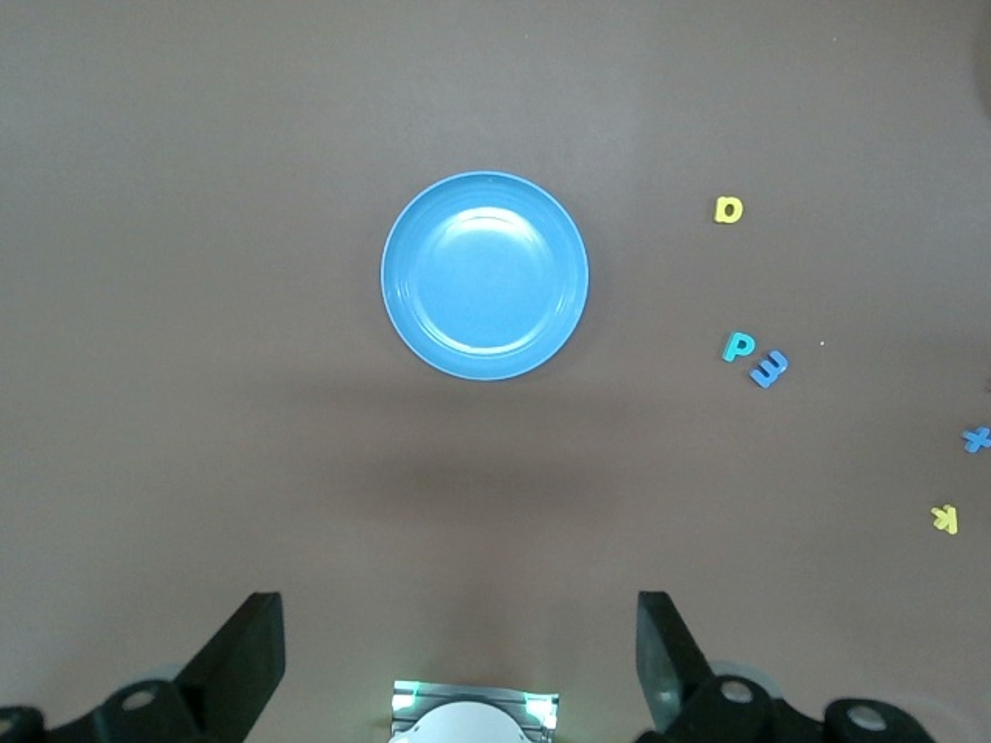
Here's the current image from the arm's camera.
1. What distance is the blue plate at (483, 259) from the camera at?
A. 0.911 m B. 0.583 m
B
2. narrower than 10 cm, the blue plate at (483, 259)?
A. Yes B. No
B
